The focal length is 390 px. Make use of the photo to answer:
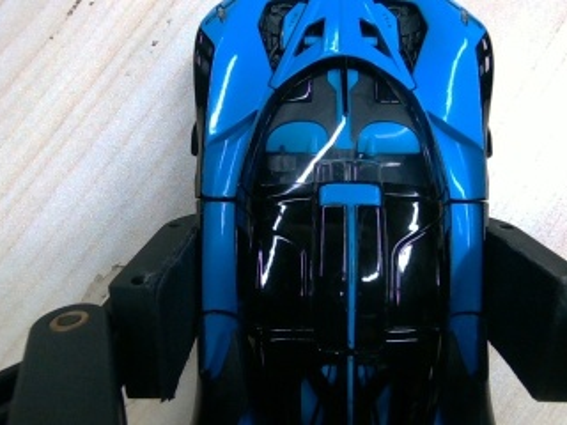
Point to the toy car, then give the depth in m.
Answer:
(342, 176), 0.071 m

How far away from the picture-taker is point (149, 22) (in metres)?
0.115

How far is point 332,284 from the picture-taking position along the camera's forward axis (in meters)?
0.067

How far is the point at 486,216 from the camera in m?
0.074

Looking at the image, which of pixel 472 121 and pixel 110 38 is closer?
pixel 472 121

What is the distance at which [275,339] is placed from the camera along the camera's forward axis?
0.071 metres

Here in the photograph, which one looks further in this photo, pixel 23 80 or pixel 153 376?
pixel 23 80

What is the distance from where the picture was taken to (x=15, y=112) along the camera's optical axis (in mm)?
117

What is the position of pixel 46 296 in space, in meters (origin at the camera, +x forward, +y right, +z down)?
(0.114, -0.068, 0.024)

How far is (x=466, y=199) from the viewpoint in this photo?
0.073 meters

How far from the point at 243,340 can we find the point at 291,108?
1.80 inches

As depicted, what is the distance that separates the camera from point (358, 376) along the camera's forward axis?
67 mm

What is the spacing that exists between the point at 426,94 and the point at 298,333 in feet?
0.168

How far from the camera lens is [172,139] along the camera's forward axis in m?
0.113

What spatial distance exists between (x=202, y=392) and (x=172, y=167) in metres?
0.063

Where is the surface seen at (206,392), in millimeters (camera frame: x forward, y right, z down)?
(75, -15, 35)
